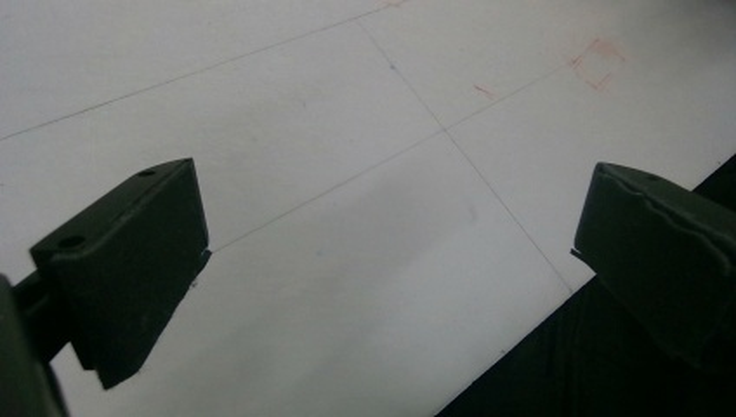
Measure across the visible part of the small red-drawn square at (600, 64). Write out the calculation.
Physical size ≈ 2.5 cm
Edge pixels: (584, 48), (610, 74)
Size in the image = √((610 − 584)² + (74 − 48)²) = 37 px
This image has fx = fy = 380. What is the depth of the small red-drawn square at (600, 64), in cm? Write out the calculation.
Distance from the camera = focal length × physical size ÷ size in the image = 380 × 2.5 ÷ 37 = 25.7 cm
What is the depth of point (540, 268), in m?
0.187
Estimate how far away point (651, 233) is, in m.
0.068
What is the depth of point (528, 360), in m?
0.167
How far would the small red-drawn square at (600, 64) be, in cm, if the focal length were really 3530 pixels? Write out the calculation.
Distance from the camera = focal length × physical size ÷ size in the image = 3530 × 2.5 ÷ 37 = 238.5 cm
